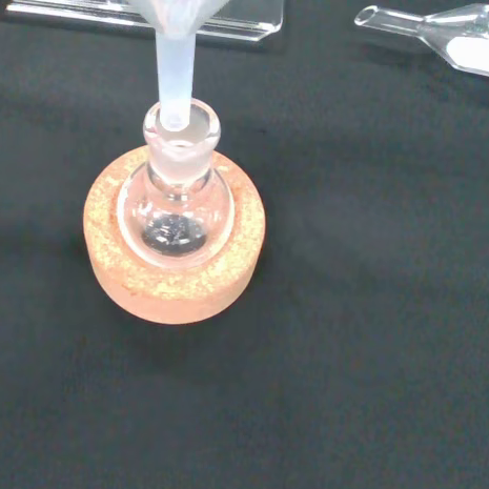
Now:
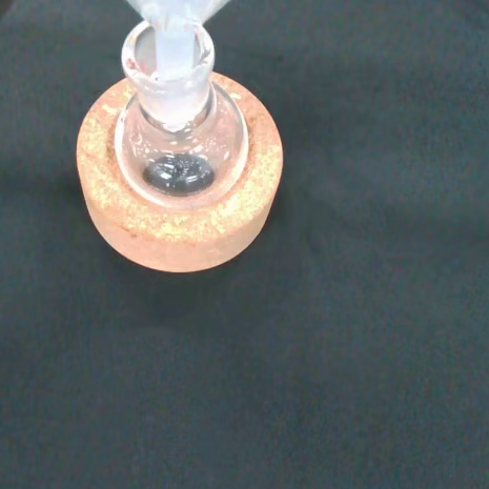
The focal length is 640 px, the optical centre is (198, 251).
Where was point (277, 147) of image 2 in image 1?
[260, 214]
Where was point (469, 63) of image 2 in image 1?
[433, 134]
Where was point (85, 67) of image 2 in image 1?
[91, 140]
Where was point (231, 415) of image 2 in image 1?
[220, 454]
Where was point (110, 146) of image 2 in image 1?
[113, 214]
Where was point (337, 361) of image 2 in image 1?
[315, 404]
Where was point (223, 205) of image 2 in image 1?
[212, 266]
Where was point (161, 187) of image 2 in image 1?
[158, 249]
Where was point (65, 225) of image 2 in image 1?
[73, 282]
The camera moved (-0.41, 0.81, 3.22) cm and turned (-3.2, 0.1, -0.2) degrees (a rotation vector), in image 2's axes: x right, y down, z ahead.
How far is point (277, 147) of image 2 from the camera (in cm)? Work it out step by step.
In image 1: (260, 214)
Lens distortion: small
With the camera's turn undone = (260, 214) rotated by (3.2, -0.1, 0.2) degrees = (259, 178)
Parallax in y = 178 − 147 = 31 px
Pixels from centre = 178 − 251 = -73 px
Depth = (focal length × move down − pixels from centre × move ahead) / parallax = (640 × 0.81 − (-73) × 3.22) / 31 = (518.4 − (-235.06)) / 31 = 753.46 / 31 = 24.3 cm
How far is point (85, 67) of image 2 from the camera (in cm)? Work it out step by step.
In image 1: (91, 140)
Lens distortion: small
With the camera's turn undone = (91, 140) rotated by (3.2, -0.1, 0.2) degrees = (89, 102)
Parallax in y = 102 − 67 = 35 px
Pixels from centre = 102 − 251 = -149 px
Depth = (focal length × move down − pixels from centre × move ahead) / parallax = (640 × 0.81 − (-149) × 3.22) / 35 = (518.4 − (-479.78)) / 35 = 998.18 / 35 = 28.5 cm
